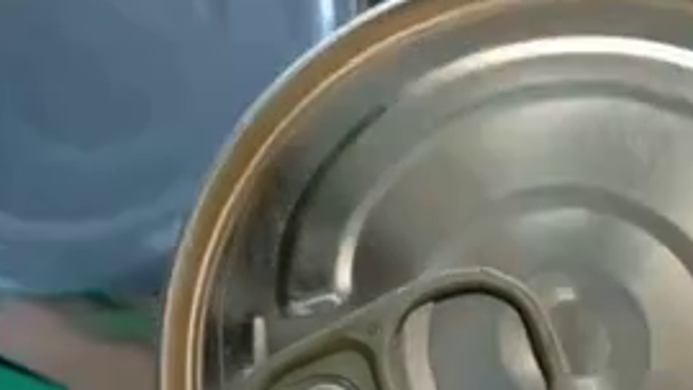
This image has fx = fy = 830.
> what is distance of the gold-topped can at (599, 350) to the camera
[centimetres] Just the number.
8.1
> what is distance of the surface at (504, 342) to the camera
[centimetres] Just the number.
8.4
> what is distance of the surface at (530, 378) to the camera
[centimetres] Just the number.
8.2
> what is distance of the surface at (316, 280) to the camera
[centimetres] Just the number.
9.0
